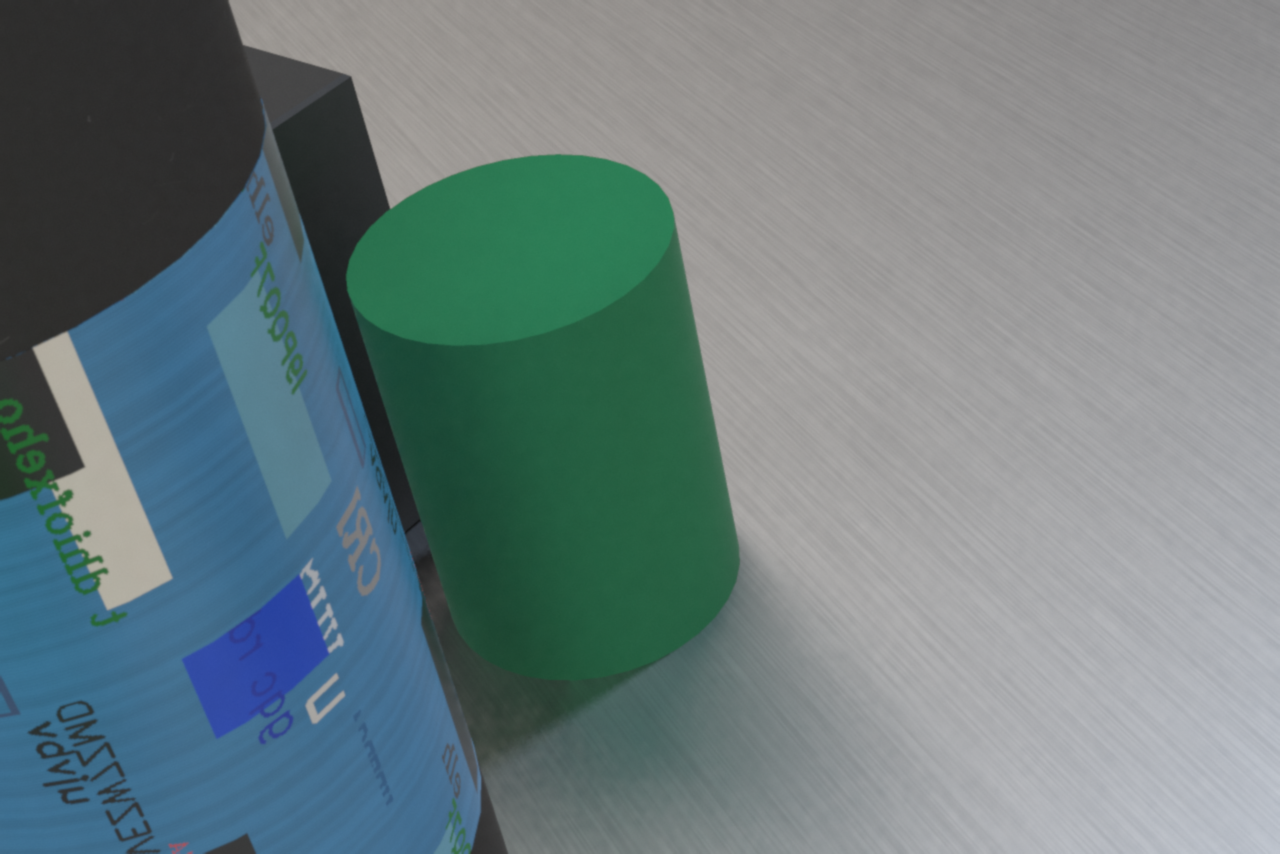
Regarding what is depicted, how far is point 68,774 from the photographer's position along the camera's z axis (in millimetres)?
239

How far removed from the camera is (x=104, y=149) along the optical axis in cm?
20.5

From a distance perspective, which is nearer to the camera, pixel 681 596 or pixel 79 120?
pixel 79 120

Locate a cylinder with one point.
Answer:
(551, 411)

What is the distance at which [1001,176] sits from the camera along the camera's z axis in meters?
0.475

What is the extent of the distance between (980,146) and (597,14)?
135mm

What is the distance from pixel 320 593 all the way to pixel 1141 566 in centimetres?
17.6

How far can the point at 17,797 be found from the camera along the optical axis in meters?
0.242

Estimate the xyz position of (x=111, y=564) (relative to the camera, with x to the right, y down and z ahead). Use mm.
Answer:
(-57, 15, 225)

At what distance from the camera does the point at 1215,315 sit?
422 mm

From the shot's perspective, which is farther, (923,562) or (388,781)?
(923,562)

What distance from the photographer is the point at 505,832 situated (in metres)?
0.347

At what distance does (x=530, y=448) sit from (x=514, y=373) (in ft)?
0.050

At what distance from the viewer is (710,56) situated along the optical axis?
0.543m

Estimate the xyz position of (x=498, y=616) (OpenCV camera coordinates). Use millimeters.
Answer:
(-25, 33, 368)

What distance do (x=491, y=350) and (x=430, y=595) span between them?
84 millimetres

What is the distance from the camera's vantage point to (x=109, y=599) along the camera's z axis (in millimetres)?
227

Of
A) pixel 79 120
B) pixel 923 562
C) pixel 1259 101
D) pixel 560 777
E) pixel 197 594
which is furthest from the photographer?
pixel 1259 101
